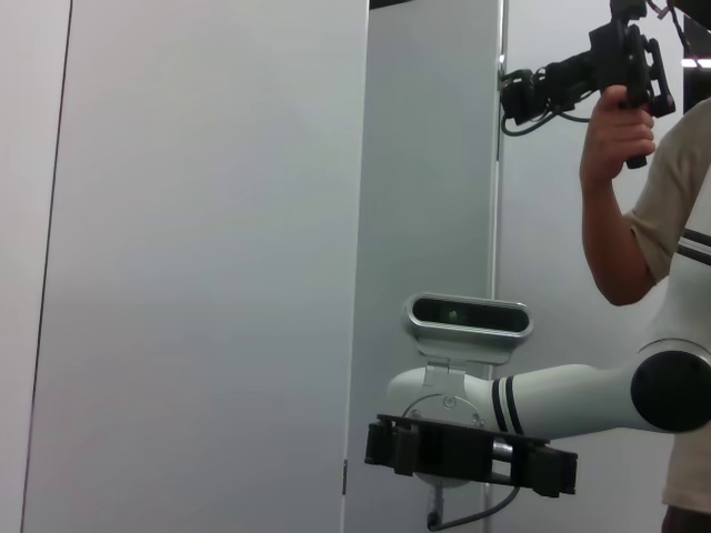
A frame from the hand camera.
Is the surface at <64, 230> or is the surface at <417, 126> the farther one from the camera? the surface at <417, 126>
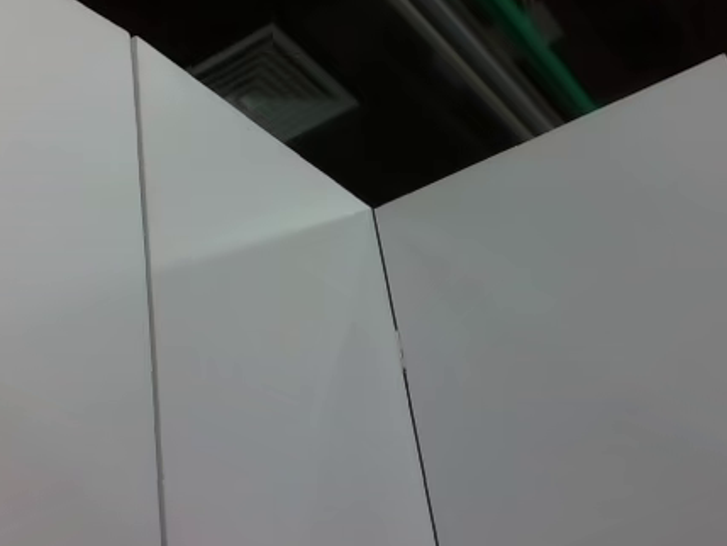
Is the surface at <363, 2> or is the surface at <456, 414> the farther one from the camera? the surface at <363, 2>
